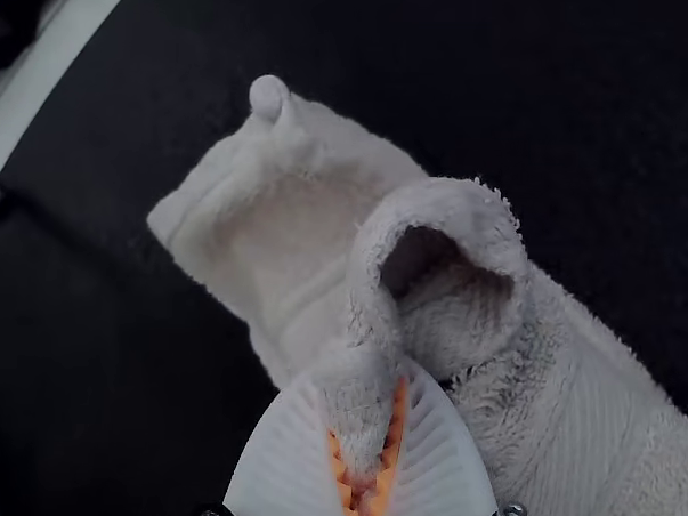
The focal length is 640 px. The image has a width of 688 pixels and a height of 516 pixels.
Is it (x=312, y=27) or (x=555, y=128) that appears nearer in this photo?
(x=555, y=128)

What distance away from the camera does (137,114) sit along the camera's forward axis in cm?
35.5

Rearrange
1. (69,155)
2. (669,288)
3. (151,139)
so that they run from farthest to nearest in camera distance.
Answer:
(69,155)
(151,139)
(669,288)

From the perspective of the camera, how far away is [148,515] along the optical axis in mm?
252

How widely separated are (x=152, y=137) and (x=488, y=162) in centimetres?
20.4

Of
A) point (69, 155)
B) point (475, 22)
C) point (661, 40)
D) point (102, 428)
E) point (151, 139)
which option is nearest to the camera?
point (661, 40)

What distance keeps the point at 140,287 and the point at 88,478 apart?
0.348 ft

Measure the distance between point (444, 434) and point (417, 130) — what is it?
0.150m

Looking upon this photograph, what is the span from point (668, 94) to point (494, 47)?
7.3cm

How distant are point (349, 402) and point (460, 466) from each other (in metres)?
0.024

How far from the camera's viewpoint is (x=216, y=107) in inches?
12.19

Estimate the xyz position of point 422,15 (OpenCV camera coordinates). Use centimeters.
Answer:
(3.3, -10.4, 25.0)

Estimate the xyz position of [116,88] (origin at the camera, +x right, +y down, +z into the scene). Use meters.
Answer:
(-0.153, -0.114, 0.384)

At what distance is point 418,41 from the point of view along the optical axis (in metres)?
0.247

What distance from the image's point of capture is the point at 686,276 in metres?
0.161

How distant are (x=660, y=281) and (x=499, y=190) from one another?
6.5 centimetres

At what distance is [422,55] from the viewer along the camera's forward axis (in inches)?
9.58

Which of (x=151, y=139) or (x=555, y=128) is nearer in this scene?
(x=555, y=128)

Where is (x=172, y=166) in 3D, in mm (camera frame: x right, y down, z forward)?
(-89, -48, 315)

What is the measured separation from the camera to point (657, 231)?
170mm

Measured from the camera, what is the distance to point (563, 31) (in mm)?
210

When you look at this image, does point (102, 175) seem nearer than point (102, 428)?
No

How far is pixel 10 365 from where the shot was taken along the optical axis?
0.365m
